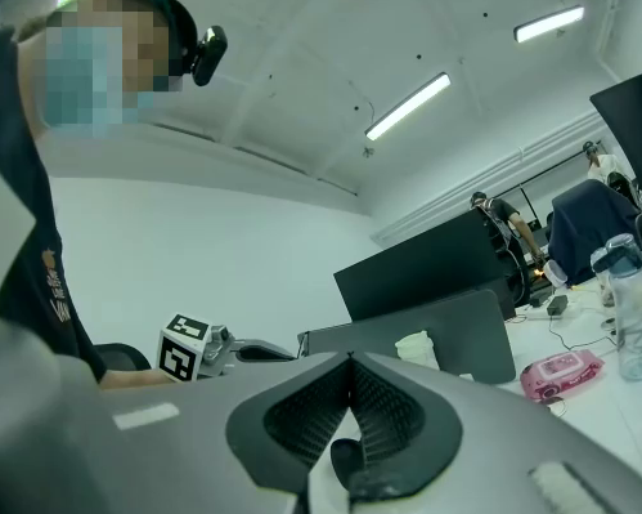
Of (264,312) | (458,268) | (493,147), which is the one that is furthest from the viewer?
(493,147)

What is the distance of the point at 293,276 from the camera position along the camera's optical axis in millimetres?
2059

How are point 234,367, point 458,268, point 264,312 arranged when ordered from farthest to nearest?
point 264,312, point 458,268, point 234,367

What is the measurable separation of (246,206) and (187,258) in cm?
86.9

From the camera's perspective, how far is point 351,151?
9.797 ft

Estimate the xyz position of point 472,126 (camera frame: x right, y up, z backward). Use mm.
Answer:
(2178, 1969, -2019)

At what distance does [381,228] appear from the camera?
133.01 inches

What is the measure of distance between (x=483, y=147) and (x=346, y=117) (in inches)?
79.70

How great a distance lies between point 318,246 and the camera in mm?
2476

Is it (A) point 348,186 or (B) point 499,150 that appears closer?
(B) point 499,150

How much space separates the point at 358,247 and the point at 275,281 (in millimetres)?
1543

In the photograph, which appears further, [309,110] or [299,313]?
[309,110]

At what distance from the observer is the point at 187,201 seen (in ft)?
5.58

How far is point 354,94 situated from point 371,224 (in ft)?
7.28

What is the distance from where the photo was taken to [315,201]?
2924 mm

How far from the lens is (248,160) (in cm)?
242.6

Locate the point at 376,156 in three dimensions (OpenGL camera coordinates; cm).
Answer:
(93.8, 178.8, -311.2)

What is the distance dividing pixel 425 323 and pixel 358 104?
9.180ft

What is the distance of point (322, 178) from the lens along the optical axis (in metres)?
3.35

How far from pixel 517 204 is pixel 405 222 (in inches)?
72.67

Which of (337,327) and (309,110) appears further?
(309,110)

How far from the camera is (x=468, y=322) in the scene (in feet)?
1.18

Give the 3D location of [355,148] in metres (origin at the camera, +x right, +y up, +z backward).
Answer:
(0.533, 1.794, -2.932)
